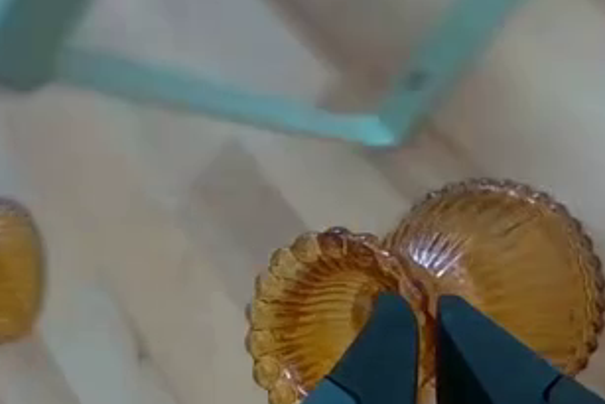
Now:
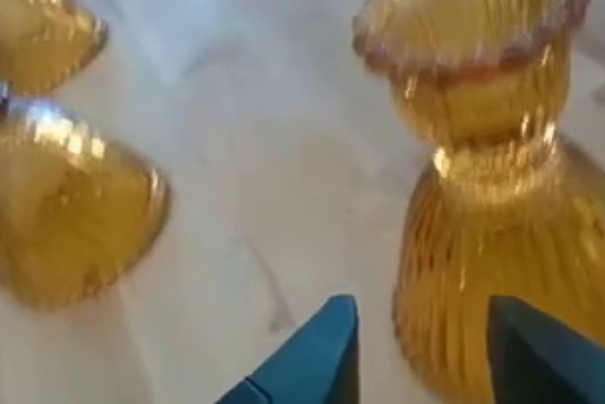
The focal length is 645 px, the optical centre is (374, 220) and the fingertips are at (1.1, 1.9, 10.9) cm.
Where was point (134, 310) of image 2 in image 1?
[56, 343]
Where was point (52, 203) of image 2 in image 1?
out of view
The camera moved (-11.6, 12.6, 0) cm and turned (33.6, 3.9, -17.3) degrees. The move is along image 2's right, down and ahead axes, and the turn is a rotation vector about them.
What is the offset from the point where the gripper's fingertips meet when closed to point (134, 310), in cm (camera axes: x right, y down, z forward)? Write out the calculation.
Match in image 1: (56, 343)
Lens distortion: small
With the camera's turn undone = (56, 343) rotated by (-33.6, -3.9, 17.3) degrees = (-211, 690)
Parallax in y = 690 − 310 = 380 px
Pixels from centre = 690 − 220 = 470 px
Depth = (focal length × move down − pixels from centre × move ahead) / parallax = (645 × 12.6 − 470 × 0) / 380 = (8127 − 0) / 380 = 8127 / 380 = 21.4 cm
Right of the camera = (x − centre x) × depth / focal length = (134 − 374) × 21.4 / 645 = -8.0 cm
Down from the camera = (y − centre y) × depth / focal length = (310 − 220) × 21.4 / 645 = 3.0 cm
Offset = (right, down, depth) − fingertips = (-8.0, 3.0, 21.4) − (1.1, 1.9, 10.9) = (-9.1, 1.1, 10.5) cm
Would closing now pinch that exact spot? no
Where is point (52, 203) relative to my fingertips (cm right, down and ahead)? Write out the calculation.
Match in image 1: out of view, so can't triangulate
Estimated depth ≈ 20.5 cm
Right of the camera = (x − centre x) × depth / focal length = (52 − 374) × 20.5 / 645 = -10.2 cm
Down from the camera = (y − centre y) × depth / focal length = (203 − 220) × 20.5 / 645 = -0.5 cm
Offset = (right, down, depth) − fingertips = (-10.2, -0.5, 20.5) − (1.1, 1.9, 10.9) = (-11.3, -2.4, 9.6) cm
Would closing now pinch that exact spot? no
